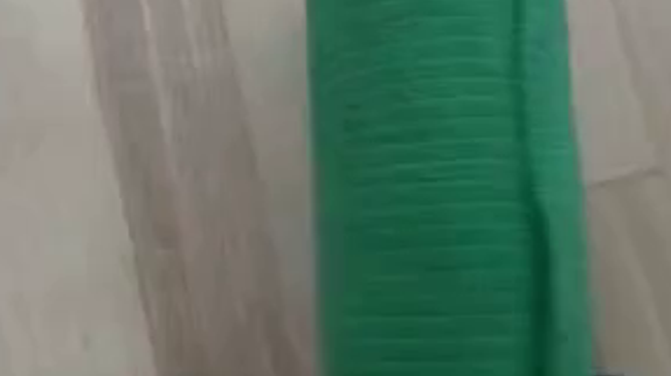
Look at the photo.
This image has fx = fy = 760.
Query: Give an estimate of the distance between the point at [239, 162] and the green ribbed roll located at [459, 265].
Result: The Euclidean distance from the point at [239, 162] to the green ribbed roll located at [459, 265] measures 5.2 centimetres.
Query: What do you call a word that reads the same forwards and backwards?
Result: A palindrome
Query: what's the real distance the point at [227, 78] to the point at [206, 365]
Result: The distance separating the point at [227, 78] and the point at [206, 365] is roughly 4.9 centimetres.
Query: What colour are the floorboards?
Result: Pale greyish beige
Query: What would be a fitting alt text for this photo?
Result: Green ribbed item on wood-look floor
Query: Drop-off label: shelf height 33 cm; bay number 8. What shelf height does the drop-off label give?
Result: 33 cm
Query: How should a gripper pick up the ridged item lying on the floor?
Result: Grip it across its narrower width
